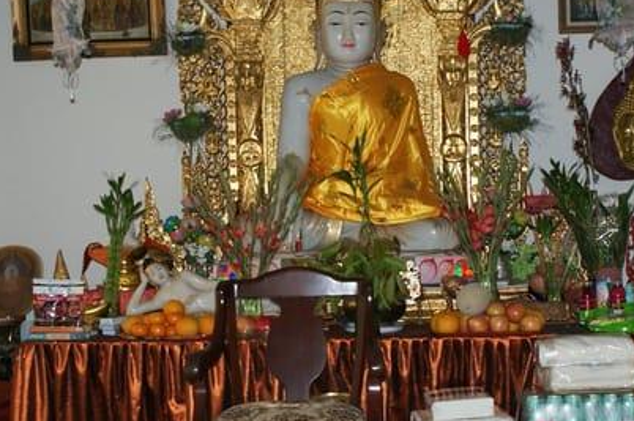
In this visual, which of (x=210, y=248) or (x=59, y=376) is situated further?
(x=210, y=248)

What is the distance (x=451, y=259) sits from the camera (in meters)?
5.48

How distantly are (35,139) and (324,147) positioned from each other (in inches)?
65.6

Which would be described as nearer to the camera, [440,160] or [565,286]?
[565,286]

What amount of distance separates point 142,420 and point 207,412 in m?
0.80

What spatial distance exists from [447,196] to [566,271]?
0.70 m

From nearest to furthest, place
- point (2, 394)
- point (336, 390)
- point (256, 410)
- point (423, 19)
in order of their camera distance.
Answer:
point (256, 410), point (336, 390), point (2, 394), point (423, 19)

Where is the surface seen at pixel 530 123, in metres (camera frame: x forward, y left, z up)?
(6.19, -1.13, 0.46)

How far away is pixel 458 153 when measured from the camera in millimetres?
6347

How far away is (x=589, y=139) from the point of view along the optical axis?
6186 millimetres

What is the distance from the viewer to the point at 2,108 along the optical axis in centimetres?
664

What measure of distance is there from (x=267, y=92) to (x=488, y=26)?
1257 millimetres

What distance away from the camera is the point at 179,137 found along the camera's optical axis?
6352 mm

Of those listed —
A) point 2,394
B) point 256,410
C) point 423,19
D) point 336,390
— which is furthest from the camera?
point 423,19

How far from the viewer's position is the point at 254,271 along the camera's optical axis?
5.41m

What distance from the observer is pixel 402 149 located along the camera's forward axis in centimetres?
620

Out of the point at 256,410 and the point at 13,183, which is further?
the point at 13,183

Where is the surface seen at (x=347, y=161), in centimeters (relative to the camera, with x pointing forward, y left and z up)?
(615, -16, 26)

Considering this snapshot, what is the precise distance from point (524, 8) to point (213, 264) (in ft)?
7.26

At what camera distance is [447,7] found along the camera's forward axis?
6.34 m

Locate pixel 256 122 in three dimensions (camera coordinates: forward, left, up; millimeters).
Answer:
(6437, 331, 483)

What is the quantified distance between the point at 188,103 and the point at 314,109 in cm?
73

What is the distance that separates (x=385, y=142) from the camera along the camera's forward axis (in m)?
6.18
